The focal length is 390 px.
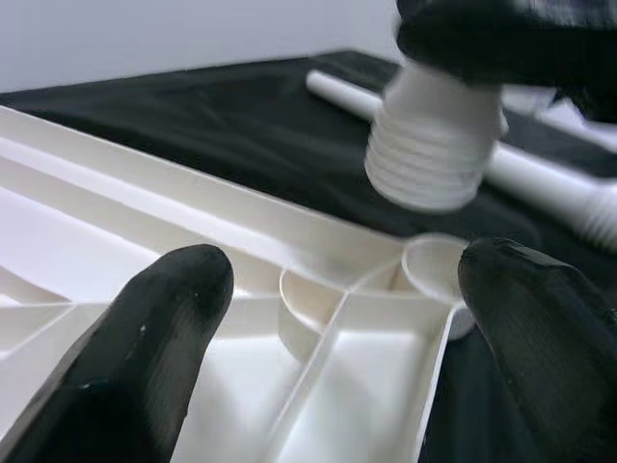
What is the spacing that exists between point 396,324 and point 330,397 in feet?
0.182

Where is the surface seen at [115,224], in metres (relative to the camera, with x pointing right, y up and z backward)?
(-0.139, 0.005, -0.274)

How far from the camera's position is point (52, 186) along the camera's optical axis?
298 mm

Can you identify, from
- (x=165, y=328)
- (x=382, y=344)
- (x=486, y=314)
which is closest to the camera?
(x=165, y=328)

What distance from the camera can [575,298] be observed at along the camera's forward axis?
0.066m

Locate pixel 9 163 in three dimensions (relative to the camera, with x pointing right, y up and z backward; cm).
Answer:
(-24.6, 5.6, -31.4)

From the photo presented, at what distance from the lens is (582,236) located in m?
0.340

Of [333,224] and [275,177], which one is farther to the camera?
[275,177]

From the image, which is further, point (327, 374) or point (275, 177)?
point (275, 177)

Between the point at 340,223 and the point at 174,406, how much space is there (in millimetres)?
196

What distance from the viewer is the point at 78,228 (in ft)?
0.888

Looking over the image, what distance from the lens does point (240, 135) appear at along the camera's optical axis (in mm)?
400

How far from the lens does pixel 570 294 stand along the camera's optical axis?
0.067 metres

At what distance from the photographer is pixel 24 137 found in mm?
333

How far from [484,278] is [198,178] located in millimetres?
238

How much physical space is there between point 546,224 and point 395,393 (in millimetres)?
260

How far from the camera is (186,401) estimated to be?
7.3 cm

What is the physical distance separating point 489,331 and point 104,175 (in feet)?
1.022

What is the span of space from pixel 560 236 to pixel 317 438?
296 millimetres

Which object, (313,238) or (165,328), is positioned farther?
(313,238)

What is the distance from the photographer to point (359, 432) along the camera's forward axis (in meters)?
0.164

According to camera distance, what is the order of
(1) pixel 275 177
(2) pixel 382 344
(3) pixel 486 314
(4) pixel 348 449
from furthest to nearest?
1. (1) pixel 275 177
2. (2) pixel 382 344
3. (4) pixel 348 449
4. (3) pixel 486 314

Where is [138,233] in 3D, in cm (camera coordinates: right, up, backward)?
(-12.0, -0.2, -26.9)
